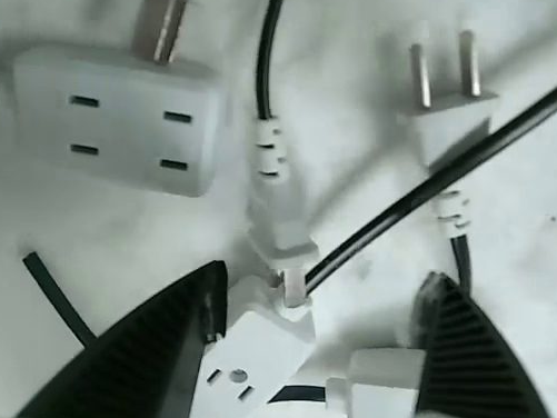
From where the picture was taken, point (x=463, y=388) is about 3.4 inches away.
The z-distance from the camera to point (x=447, y=301) is 4.6 inches.
Depth comparison of point (x=191, y=81) and point (x=550, y=298): the farther is point (x=550, y=298).
Point (x=547, y=162) lies at roughly 5.5 inches from the camera.
In this image, the depth of point (x=163, y=129) is roughly 4.6 inches.
Point (x=435, y=366) appears at a camera distance of 3.7 inches.
